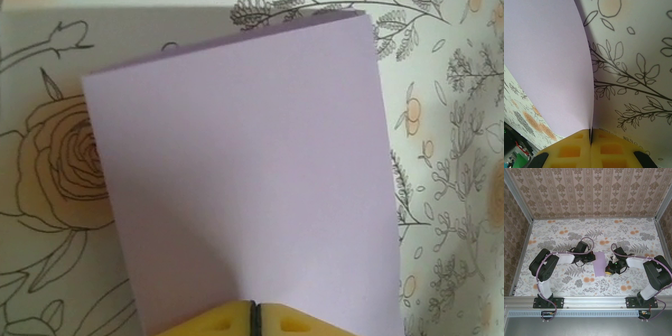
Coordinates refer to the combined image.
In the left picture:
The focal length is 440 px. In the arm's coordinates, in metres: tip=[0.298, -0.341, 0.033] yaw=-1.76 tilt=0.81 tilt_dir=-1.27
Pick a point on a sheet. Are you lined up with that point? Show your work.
Sheet: pixel (243, 200)
Spot straight below the gripper: (209, 302)
Gap right in the picture ≈ 0.001 m
Gap up in the picture ≈ 0.026 m
Picture right, in the arm's axes = (cos(yaw), sin(yaw)) = (cos(-1.76), sin(-1.76)) = (-0.188, -0.982)
Picture up, in the arm's axes = (-sin(yaw), cos(yaw)) = (0.982, -0.188)
Move = gap right · picture right + gap up · picture up = 0.001 · (-0.188, -0.982) + 0.026 · (0.982, -0.188) = (0.025, -0.006) m
New position = tip + move = (0.298, -0.341) + (0.025, -0.006) = (0.323, -0.347) m
Distance to move = √(0.025² + (-0.006)²) = 0.026 m
Lined up (within 0.02 m)? 0.026 ≥ 0.02, so no
